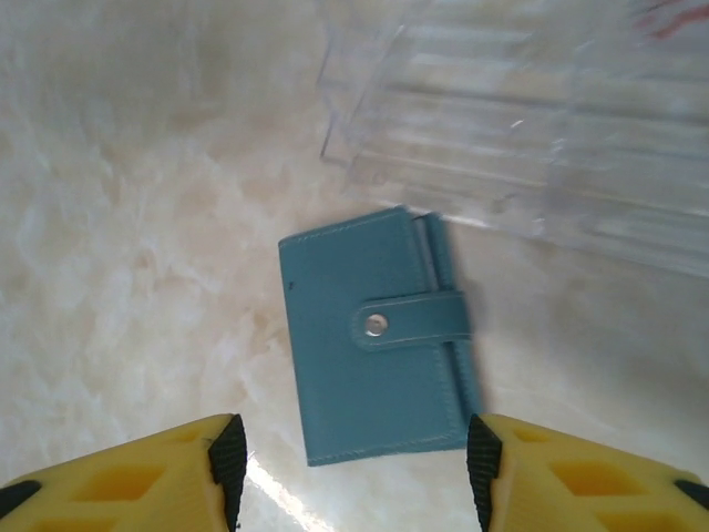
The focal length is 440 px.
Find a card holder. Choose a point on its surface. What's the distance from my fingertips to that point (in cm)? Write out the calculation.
Where the fingertips would meet: pixel (357, 435), depth ≈ 9.3 cm
Card holder: pixel (380, 331), depth ≈ 18.5 cm
Forward = object depth - fingertip depth = 18.5 - 9.3 = 9.2 cm
Right of the fingertips ≈ 1.0 cm
Down from the fingertips ≈ -0.9 cm
Total distance = √(forward² + right² + down²) = √(9.2² + 1.0² + (-0.9)²) = 9.3 cm
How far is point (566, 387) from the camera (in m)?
0.174
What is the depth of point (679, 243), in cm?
17.1
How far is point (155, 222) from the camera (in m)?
0.273
